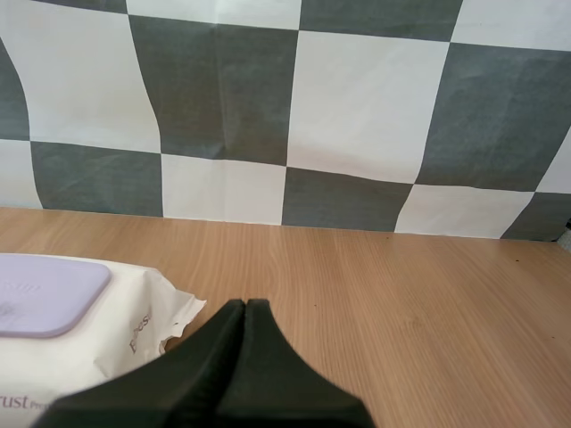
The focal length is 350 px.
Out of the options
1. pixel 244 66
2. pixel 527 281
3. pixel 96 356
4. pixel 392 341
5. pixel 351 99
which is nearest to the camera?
pixel 96 356

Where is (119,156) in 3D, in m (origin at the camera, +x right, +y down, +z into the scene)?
(-0.202, -0.074, 0.414)

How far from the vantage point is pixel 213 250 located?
39.4cm

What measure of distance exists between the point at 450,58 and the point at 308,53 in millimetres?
145

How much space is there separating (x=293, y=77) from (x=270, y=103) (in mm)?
36

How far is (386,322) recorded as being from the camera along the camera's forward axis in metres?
0.319

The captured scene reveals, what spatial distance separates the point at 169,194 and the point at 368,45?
28.5 centimetres

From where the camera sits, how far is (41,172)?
418mm

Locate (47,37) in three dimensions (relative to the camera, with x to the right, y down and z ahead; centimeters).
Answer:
(-23.6, -17.7, 33.6)

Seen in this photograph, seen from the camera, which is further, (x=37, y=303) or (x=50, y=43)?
(x=50, y=43)

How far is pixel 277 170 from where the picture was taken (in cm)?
41.9

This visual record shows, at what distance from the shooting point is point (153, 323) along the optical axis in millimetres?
234

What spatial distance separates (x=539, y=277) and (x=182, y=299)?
1.327 ft

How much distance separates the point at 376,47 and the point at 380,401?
12.29 inches

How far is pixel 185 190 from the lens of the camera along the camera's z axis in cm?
43.3

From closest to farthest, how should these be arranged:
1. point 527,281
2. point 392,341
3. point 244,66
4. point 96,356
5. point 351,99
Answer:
1. point 96,356
2. point 392,341
3. point 244,66
4. point 351,99
5. point 527,281

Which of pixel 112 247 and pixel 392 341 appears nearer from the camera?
pixel 392 341

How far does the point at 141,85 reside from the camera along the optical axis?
356mm

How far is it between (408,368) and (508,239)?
307 millimetres

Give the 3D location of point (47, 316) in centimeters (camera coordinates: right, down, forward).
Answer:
(-13.3, 5.5, 19.0)

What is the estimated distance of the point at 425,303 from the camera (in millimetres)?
347

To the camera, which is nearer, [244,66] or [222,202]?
[244,66]

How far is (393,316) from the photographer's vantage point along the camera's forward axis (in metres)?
0.327
